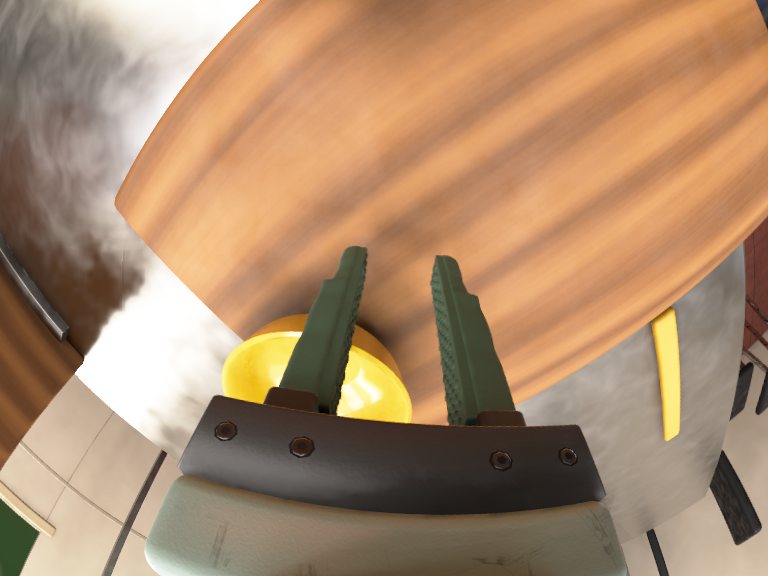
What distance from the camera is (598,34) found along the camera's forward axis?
11.9 cm

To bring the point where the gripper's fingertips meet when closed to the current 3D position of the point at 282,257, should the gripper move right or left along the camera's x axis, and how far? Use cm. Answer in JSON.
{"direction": "left", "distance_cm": 7.0}

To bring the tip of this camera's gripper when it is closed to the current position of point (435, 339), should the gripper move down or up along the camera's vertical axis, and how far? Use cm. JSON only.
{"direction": "down", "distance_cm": 4.6}

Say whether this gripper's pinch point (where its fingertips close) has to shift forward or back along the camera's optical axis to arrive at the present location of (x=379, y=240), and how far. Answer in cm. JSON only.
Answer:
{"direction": "forward", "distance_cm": 2.2}

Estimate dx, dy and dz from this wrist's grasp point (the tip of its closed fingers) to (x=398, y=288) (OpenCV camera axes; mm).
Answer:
(1, 11, 36)

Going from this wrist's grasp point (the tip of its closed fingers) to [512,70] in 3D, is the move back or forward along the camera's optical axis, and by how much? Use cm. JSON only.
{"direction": "back", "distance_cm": 3.0}

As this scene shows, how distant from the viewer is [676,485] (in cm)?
45.1

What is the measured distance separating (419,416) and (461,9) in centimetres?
28.3

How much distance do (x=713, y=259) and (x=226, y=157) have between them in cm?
36.2

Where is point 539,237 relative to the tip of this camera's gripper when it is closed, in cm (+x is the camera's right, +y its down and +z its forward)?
(8.4, -1.9, 1.4)

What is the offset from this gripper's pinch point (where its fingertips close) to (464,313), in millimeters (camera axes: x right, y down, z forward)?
(21, 20, -51)

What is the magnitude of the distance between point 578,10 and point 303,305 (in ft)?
0.81

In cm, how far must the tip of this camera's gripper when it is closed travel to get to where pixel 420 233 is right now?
3.0

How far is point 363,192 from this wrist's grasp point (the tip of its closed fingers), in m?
0.05

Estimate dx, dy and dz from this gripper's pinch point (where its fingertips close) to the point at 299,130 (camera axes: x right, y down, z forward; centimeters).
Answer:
(-5.3, -7.3, -0.8)

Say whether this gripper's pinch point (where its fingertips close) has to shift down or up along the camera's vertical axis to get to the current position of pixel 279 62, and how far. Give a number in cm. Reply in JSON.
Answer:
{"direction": "up", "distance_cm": 10.7}

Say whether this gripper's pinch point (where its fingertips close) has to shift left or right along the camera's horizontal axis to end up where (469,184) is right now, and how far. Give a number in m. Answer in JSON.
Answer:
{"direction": "right", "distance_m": 0.038}

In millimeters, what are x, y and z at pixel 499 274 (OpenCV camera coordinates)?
(71, -8, 196)

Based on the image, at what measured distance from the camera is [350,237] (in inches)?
7.45

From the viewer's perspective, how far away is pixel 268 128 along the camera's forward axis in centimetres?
16.0
